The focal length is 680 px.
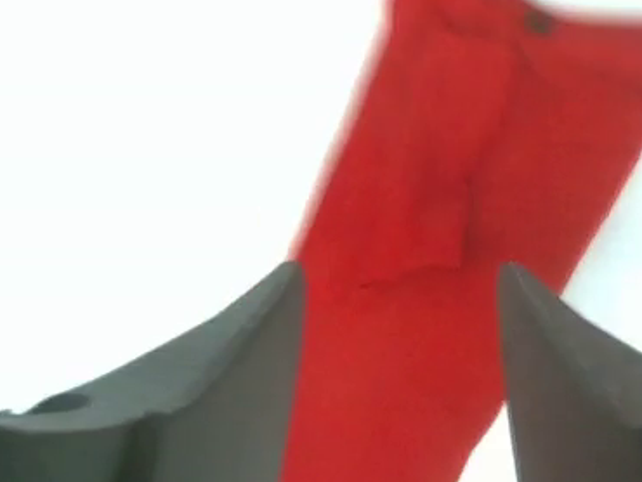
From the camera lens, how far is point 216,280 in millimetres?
556

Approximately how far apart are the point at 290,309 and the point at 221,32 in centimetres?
49.3

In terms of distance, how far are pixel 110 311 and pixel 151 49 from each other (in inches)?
8.98

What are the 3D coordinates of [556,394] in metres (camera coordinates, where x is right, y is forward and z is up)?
(0.033, 0.094, -0.021)

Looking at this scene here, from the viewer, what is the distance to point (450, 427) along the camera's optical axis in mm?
464

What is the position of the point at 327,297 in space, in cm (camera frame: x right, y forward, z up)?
(0.4, 49.7, -3.9)

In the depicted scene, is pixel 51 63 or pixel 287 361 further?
pixel 51 63

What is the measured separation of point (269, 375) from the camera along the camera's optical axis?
118mm

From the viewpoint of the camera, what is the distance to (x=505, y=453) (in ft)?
1.520

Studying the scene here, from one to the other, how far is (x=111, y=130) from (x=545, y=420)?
1.858 feet

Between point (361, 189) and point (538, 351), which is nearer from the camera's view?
point (538, 351)

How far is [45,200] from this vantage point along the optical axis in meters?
0.624

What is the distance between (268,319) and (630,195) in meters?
0.411

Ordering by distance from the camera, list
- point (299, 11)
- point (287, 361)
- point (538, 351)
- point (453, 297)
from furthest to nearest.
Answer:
point (299, 11)
point (453, 297)
point (287, 361)
point (538, 351)

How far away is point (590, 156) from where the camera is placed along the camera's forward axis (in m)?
0.448

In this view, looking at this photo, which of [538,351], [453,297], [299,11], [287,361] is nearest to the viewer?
[538,351]

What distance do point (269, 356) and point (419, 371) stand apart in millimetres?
365

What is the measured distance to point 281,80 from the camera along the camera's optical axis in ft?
1.834

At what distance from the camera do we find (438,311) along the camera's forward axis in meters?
0.468

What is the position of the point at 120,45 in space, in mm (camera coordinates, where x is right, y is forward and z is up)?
(-178, 618, 176)

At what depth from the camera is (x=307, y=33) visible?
0.556 metres

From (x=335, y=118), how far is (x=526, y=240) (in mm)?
182

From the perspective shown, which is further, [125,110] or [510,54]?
[125,110]
